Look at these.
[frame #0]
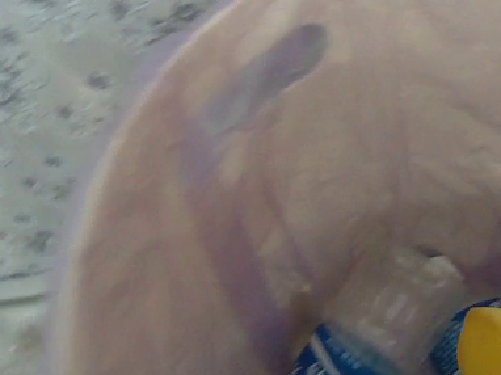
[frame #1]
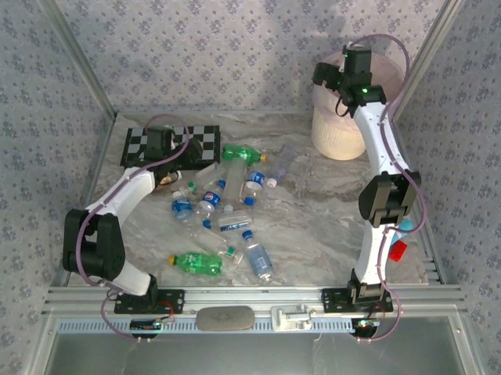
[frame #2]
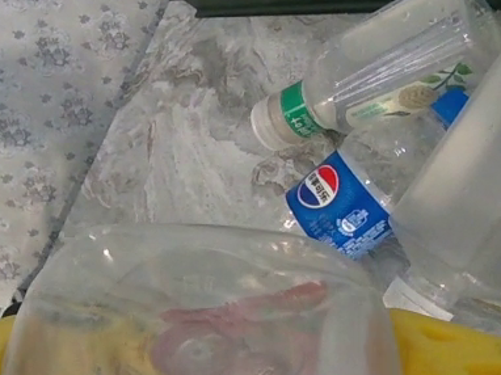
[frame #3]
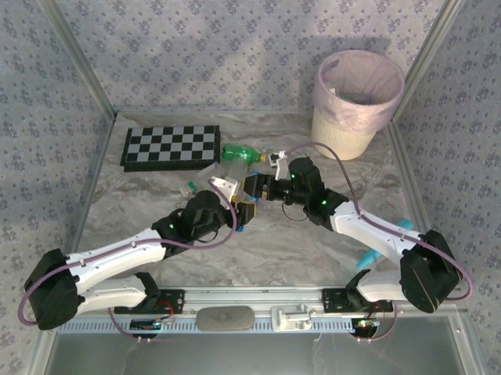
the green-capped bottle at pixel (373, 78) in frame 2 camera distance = 298mm
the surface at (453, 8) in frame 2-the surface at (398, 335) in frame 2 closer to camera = The surface at (398, 335) in frame 2
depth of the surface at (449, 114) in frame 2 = 278mm
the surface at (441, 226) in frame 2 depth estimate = 241mm
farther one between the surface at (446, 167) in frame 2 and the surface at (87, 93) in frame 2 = The surface at (87, 93) in frame 2
